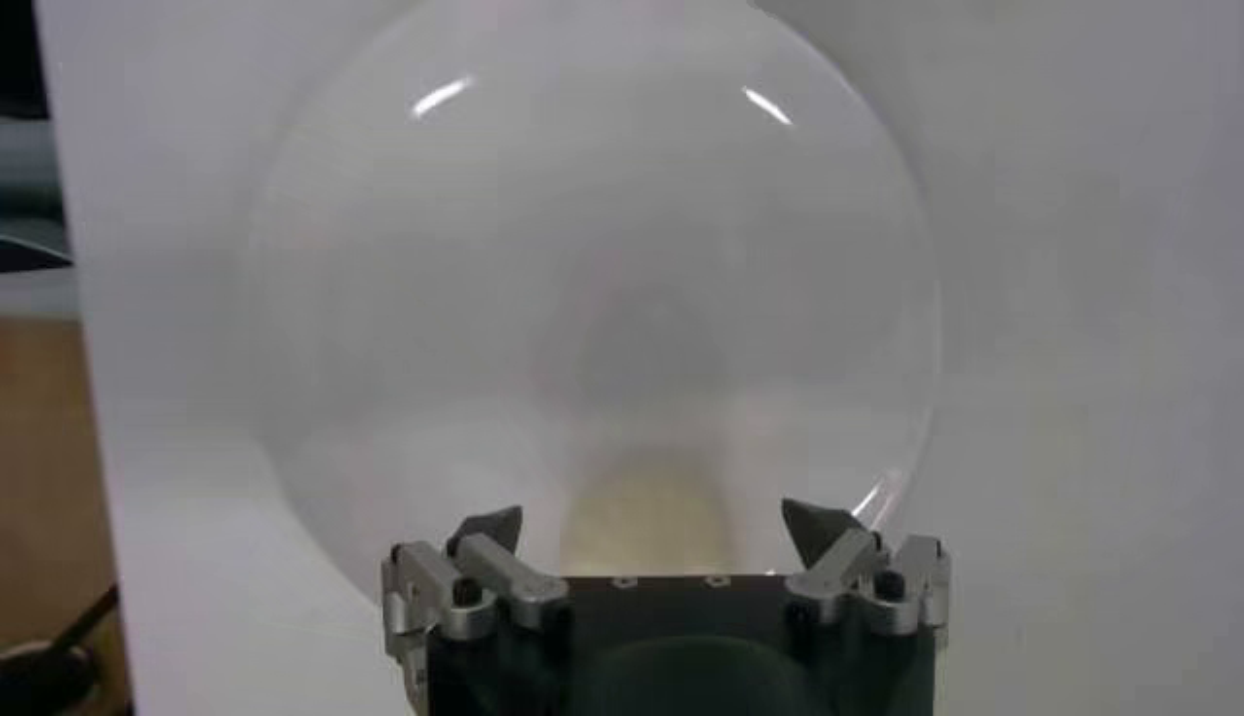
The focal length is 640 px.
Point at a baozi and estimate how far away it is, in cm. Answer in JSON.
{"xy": [652, 487], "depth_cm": 31.2}
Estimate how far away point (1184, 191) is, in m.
0.330
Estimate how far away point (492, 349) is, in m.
0.300
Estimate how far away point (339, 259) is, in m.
0.282
